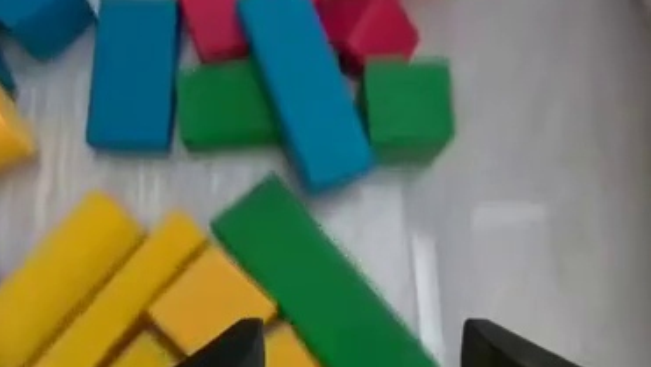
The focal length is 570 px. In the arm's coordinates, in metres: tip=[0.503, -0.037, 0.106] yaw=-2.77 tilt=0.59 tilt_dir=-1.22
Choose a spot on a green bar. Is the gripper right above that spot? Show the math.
Green bar: at (323, 311)
Going straight down, the gripper lands at: (333, 359)
Error right in the picture: about -0.004 m
Error up in the picture: about 0.015 m
Picture right, in the arm's axes = (cos(yaw), sin(yaw)) = (cos(-2.77), sin(-2.77)) = (-0.932, -0.363)
Picture up, in the arm's axes = (-sin(yaw), cos(yaw)) = (0.363, -0.932)
Move = error right * picture right + error up * picture up = -0.004 * (-0.932, -0.363) + 0.015 * (0.363, -0.932) = (0.009, -0.013) m
Target = tip + move = (0.503, -0.037) + (0.009, -0.013) = (0.512, -0.050) m
Length of the move = sqrt(0.009^2 + (-0.013)^2) = 0.016 m
Lined up (within 0.02 m)? 0.016 < 0.02, so yes
